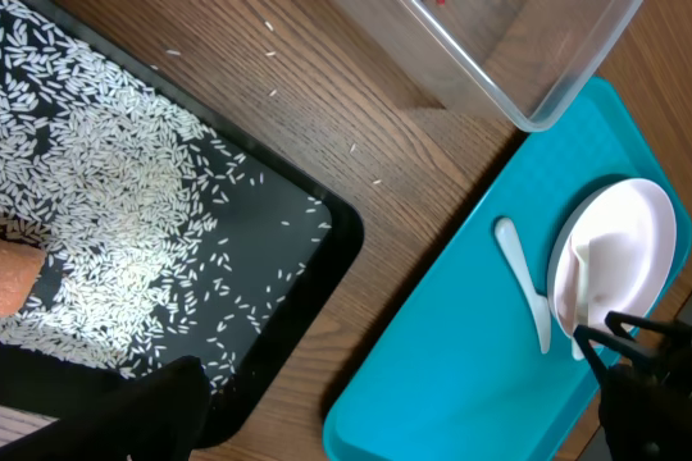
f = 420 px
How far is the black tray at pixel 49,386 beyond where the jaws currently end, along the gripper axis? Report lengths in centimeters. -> 10.1 centimeters.
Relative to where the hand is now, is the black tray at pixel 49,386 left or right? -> Left.
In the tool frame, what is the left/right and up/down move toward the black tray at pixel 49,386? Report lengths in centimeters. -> Left 20.2 centimeters, then down 11.1 centimeters.
